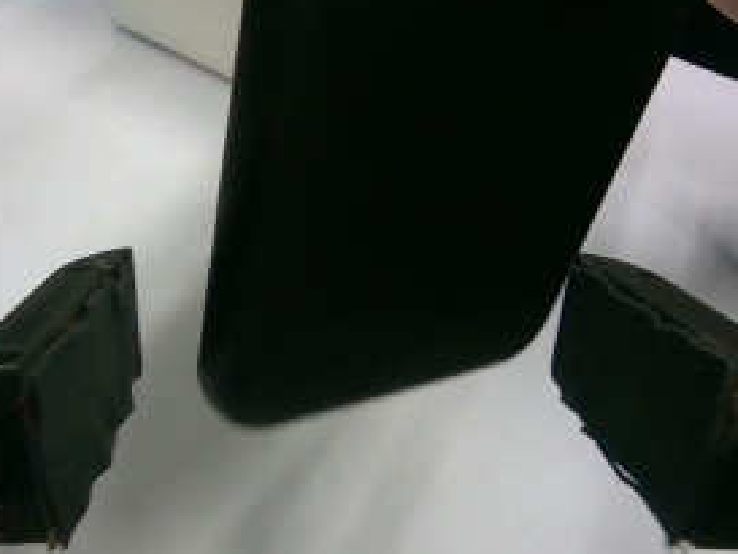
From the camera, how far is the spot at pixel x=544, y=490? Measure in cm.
21.4cm

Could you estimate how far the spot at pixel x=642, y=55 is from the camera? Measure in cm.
10.4cm

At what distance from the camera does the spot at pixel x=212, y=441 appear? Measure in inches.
7.8in

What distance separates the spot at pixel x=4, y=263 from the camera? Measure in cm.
22.3cm

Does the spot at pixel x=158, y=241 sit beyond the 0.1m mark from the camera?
yes

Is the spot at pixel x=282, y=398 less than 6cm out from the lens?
no

